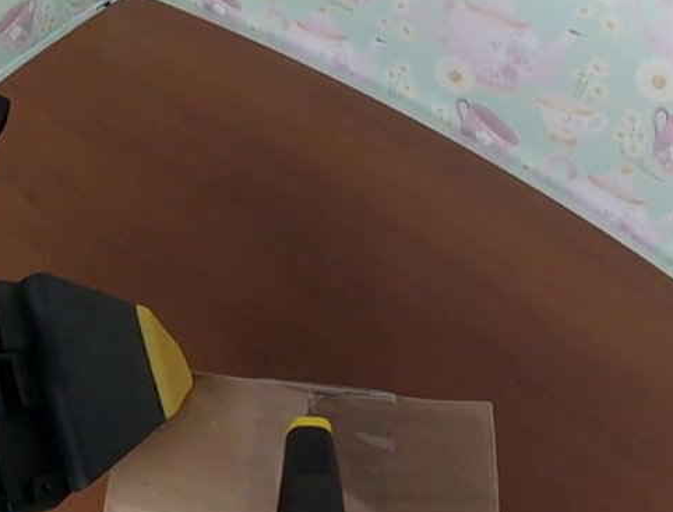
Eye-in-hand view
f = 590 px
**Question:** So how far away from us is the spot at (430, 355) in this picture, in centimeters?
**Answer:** Looks like 39.7cm.

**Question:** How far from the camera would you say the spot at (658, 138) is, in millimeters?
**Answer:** I'd estimate 432mm.

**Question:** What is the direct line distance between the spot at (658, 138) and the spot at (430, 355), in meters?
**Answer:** Roughly 0.268m.

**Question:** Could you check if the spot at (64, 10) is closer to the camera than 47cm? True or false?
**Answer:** False.

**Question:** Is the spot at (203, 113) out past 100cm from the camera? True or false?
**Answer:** False.

